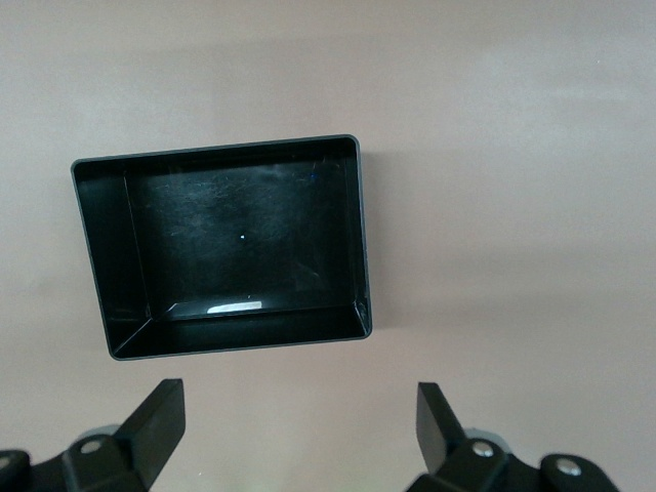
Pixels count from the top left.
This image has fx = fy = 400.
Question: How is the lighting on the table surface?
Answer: The lighting is soft and fairly even, with faint shadows and some glare on the surface.

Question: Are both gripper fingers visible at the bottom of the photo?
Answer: Yes, both are visible

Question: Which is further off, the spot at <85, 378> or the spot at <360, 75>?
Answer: The spot at <85, 378>

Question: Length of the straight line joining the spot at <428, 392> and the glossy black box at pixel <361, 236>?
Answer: ~348 millimetres

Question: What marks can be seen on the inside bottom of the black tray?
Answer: Faint scuffs and scratches

